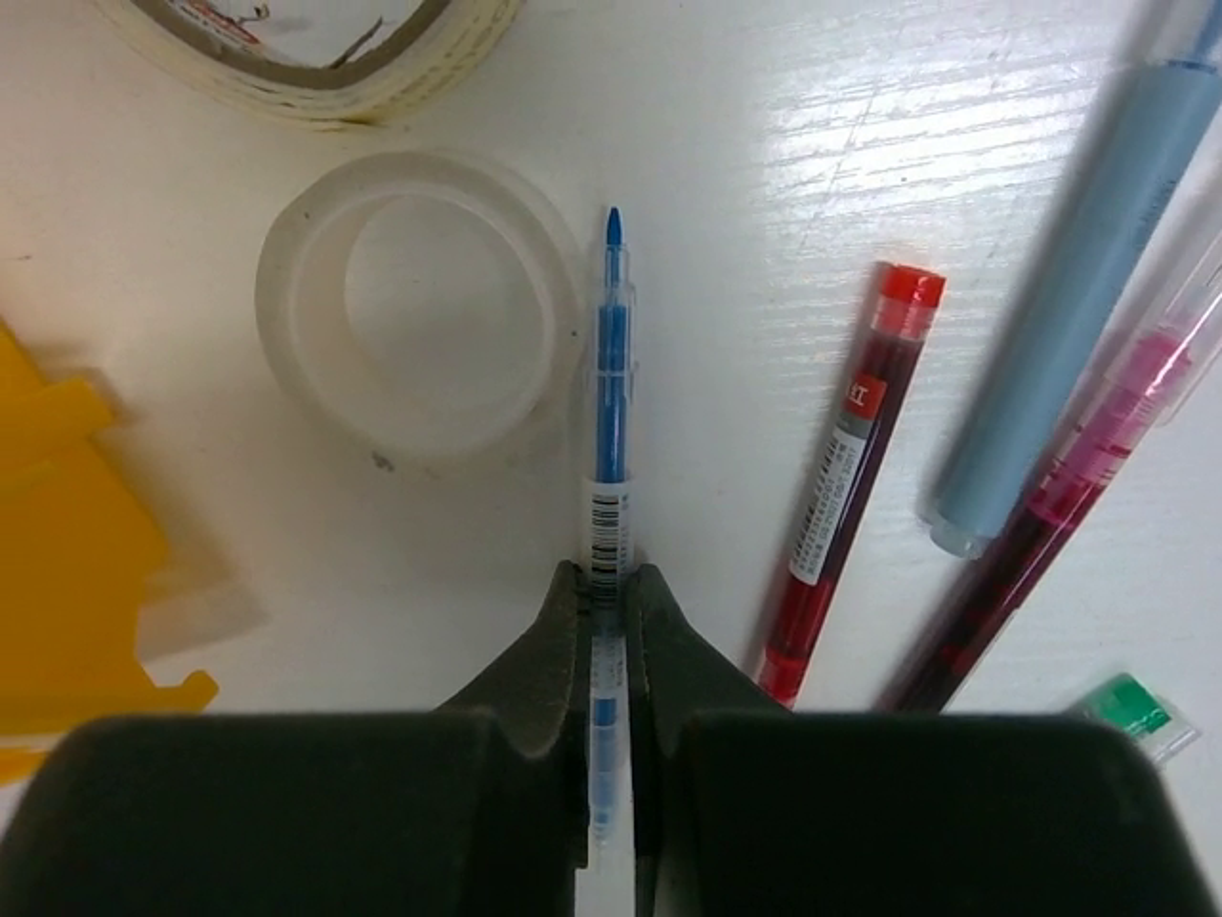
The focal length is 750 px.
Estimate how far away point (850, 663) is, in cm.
15.5
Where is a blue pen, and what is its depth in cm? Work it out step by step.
Position in the image: (1169, 113)
Edge pixels: (1050, 258), (1120, 294)
Span in pixels = √((1120 − 1050)² + (294 − 258)²) = 79 px
Real span ≈ 1.2 cm
Distance = focal length × real span ÷ span in pixels = 750 × 1.2 ÷ 79 = 11.4 cm
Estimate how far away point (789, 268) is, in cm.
12.5
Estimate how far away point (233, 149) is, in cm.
12.3
